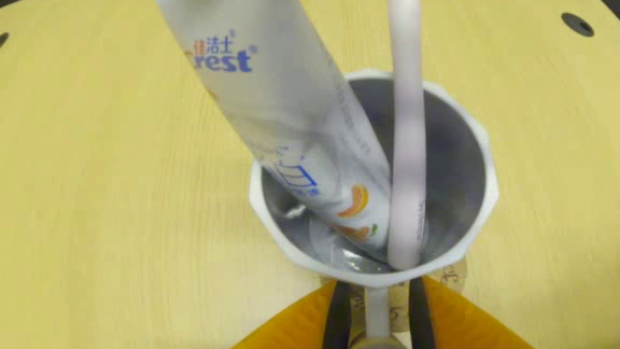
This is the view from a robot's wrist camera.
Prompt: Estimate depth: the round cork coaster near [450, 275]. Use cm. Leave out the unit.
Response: 21.0

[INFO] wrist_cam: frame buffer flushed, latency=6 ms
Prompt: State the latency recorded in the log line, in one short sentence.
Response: The recorded latency is 6 ms.

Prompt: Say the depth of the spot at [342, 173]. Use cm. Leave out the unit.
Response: 9.5

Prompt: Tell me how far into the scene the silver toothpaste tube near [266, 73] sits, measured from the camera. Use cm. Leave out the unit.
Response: 6.6

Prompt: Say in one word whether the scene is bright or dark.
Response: Bright

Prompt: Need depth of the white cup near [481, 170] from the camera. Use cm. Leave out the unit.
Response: 10.5

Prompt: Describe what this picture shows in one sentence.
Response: A gripper with orange and black fingers is at the handle of a pale cup holding a Crest toothpaste tube and a pale pink toothbrush-like stick, on a light wood-grain table.

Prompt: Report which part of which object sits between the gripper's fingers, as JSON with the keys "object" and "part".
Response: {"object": "cup", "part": "handle"}

